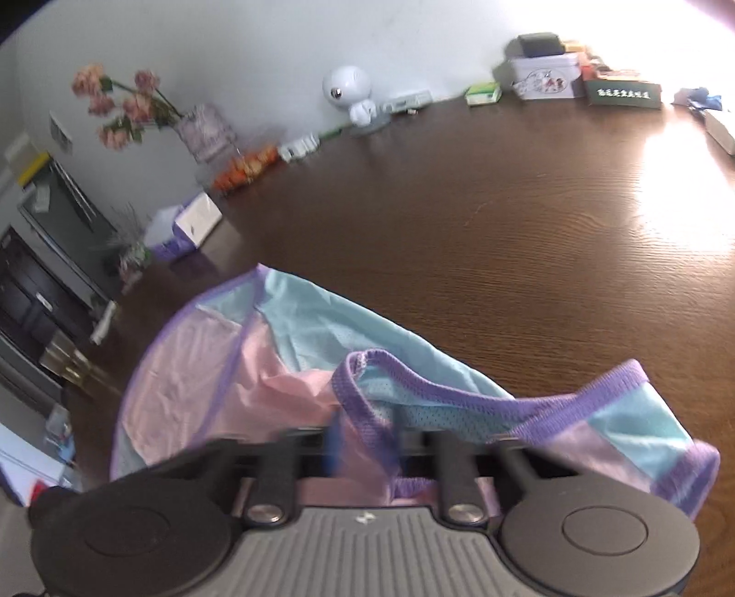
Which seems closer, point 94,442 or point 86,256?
point 94,442

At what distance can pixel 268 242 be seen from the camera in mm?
407

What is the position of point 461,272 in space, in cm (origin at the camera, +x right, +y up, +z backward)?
(6.4, 4.1, -22.2)

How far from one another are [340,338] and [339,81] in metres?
0.483

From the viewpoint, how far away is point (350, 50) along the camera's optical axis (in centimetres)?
47.9

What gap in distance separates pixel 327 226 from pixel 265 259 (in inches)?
3.34

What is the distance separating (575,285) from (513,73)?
390 millimetres

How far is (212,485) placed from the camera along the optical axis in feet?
0.210

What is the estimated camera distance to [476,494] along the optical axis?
62 millimetres

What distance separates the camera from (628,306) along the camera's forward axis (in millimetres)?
148

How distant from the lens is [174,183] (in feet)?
4.245

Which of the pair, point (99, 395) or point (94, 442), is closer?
point (94, 442)

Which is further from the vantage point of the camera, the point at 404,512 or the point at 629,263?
the point at 629,263

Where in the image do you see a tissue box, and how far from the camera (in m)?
(184, 228), 0.528 m

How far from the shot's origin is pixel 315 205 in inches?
16.14

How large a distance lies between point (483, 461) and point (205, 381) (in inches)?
10.41

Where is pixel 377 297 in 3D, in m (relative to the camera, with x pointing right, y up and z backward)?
(0.008, 0.025, -0.246)

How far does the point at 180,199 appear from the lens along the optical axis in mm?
1389

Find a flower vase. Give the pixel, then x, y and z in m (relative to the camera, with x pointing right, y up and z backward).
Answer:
[202, 131], at (-0.440, 0.539, -0.721)
